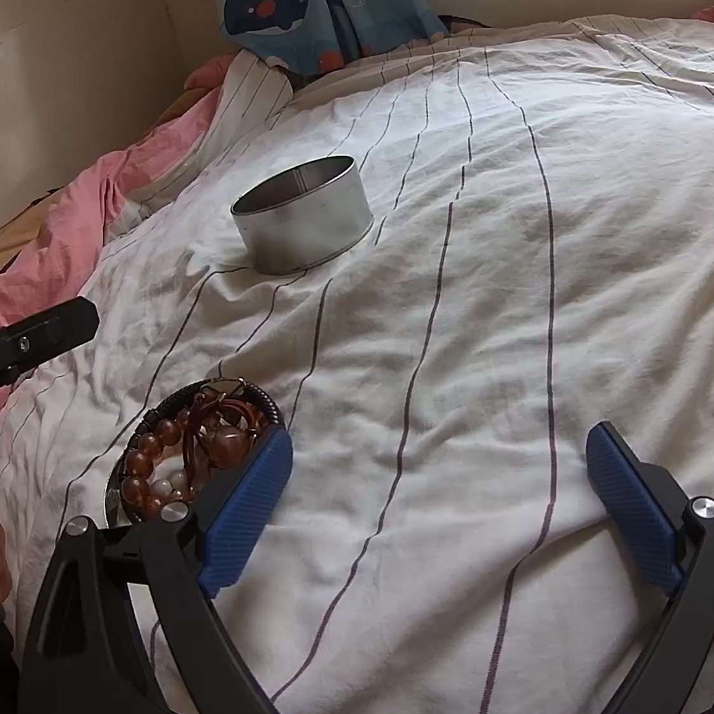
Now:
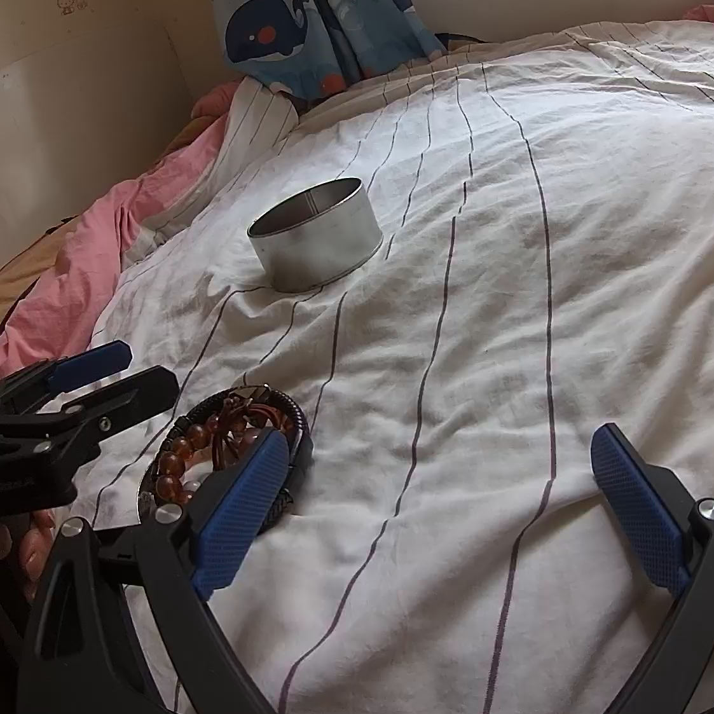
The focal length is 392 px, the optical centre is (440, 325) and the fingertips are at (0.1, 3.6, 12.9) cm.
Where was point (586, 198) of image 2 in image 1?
[593, 191]
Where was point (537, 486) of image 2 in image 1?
[536, 511]
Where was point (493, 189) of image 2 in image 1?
[493, 176]
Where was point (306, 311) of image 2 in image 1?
[288, 296]
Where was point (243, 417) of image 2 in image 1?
[216, 413]
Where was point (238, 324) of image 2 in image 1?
[215, 307]
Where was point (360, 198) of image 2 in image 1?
[351, 177]
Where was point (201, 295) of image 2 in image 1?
[180, 275]
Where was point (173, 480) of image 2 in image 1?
[140, 481]
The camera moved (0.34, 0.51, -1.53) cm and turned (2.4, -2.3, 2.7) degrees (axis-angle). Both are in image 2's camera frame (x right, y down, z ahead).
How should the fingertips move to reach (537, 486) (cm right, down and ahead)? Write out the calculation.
In image 1: (536, 511)
Lens distortion: too large to triangulate
Depth by eye ~ 11.2 cm
Right of the camera ~ 3.0 cm
Down from the camera ~ 5.0 cm
Offset = (right, down, depth) - fingertips = (3.0, 5.0, 11.2) - (0.1, 3.6, 12.9) = (2.9, 1.4, -1.7) cm
Would closing now pinch that exact spot? maybe
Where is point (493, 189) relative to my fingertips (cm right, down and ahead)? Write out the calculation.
In image 1: (493, 176)
Lens distortion: small
Without the rotation = (493, 176) rotated by (-2.4, 2.3, -2.7) degrees = (502, 191)
Parallax in x = 502 - 493 = 9 px, too small to triangulate
Depth by eye ~ 26.6 cm
Right of the camera ~ 3.8 cm
Down from the camera ~ -9.7 cm
Offset = (right, down, depth) - fingertips = (3.8, -9.7, 26.6) - (0.1, 3.6, 12.9) = (3.7, -13.3, 13.7) cm
Would closing now pinch that exact spot? no
